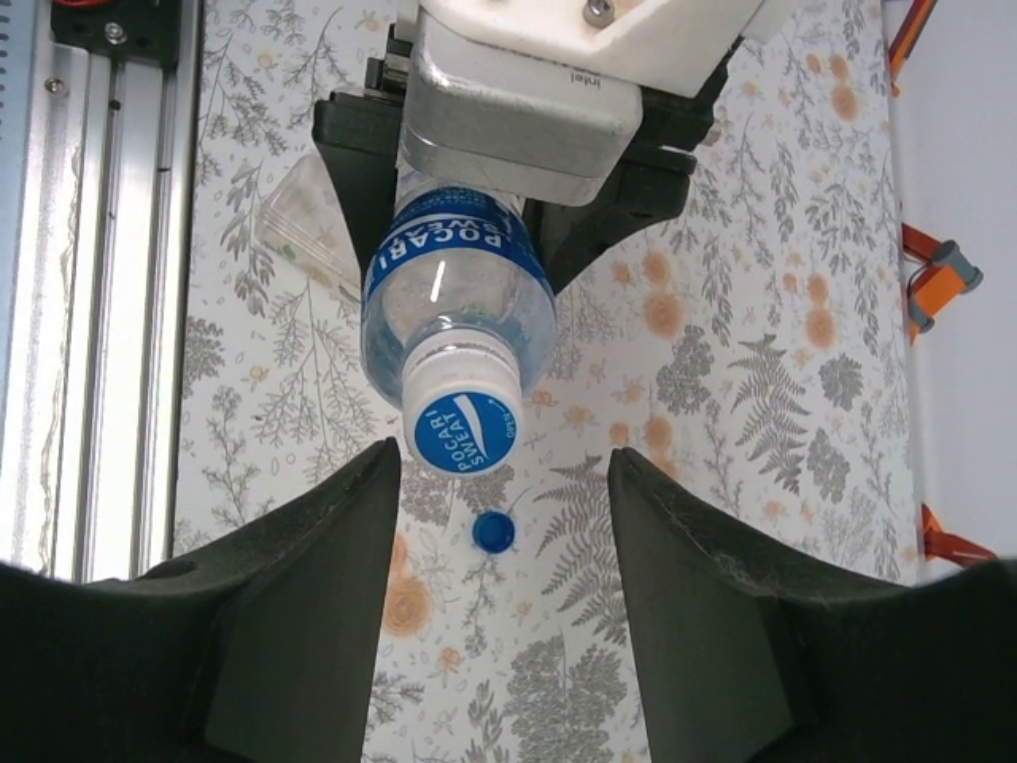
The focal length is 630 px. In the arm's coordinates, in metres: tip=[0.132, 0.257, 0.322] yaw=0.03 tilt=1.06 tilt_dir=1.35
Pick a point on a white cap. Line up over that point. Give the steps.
White cap: pixel (461, 374)
Where the gripper would land: (499, 459)
Error right in the image ≈ -0.010 m
Error up in the image ≈ 0.020 m
Image right, in the arm's axes = (cos(yaw), sin(yaw)) = (cos(0.03), sin(0.03)) = (1.000, 0.030)
Image up, in the arm's axes = (-sin(yaw), cos(yaw)) = (-0.030, 1.000)
Move = error right × image right + error up × image up = -0.010 × (1.000, 0.030) + 0.020 × (-0.030, 1.000) = (-0.011, 0.020) m
Goal = tip + move = (0.132, 0.257) + (-0.011, 0.020) = (0.121, 0.277) m
Length of the move = √((-0.011)² + 0.020²) = 0.023 m
Lined up already (within 0.02 m)? 0.023 ≥ 0.02, so no
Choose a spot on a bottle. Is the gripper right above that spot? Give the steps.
Bottle: pixel (461, 325)
Where the gripper would land: (499, 459)
Error right in the image ≈ -0.006 m
Error up in the image ≈ 0.035 m
Image right, in the arm's axes = (cos(yaw), sin(yaw)) = (cos(0.03), sin(0.03)) = (1.000, 0.030)
Image up, in the arm's axes = (-sin(yaw), cos(yaw)) = (-0.030, 1.000)
Move = error right × image right + error up × image up = -0.006 × (1.000, 0.030) + 0.035 × (-0.030, 1.000) = (-0.007, 0.035) m
Goal = tip + move = (0.132, 0.257) + (-0.007, 0.035) = (0.125, 0.292) m
Length of the move = √((-0.007)² + 0.035²) = 0.036 m
Lined up (within 0.02 m)? 0.036 ≥ 0.02, so no
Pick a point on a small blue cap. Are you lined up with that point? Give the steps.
Small blue cap: pixel (493, 528)
Where the gripper would land: (499, 459)
Error right in the image ≈ 0.123 m
Error up in the image ≈ -0.048 m
Image right, in the arm's axes = (cos(yaw), sin(yaw)) = (cos(0.03), sin(0.03)) = (1.000, 0.030)
Image up, in the arm's axes = (-sin(yaw), cos(yaw)) = (-0.030, 1.000)
Move = error right × image right + error up × image up = 0.123 × (1.000, 0.030) + (-0.048) × (-0.030, 1.000) = (0.124, -0.044) m
Goal = tip + move = (0.132, 0.257) + (0.124, -0.044) = (0.256, 0.213) m
Length of the move = √(0.124² + (-0.044)²) = 0.132 m
Lined up (within 0.02 m)? 0.132 ≥ 0.02, so no
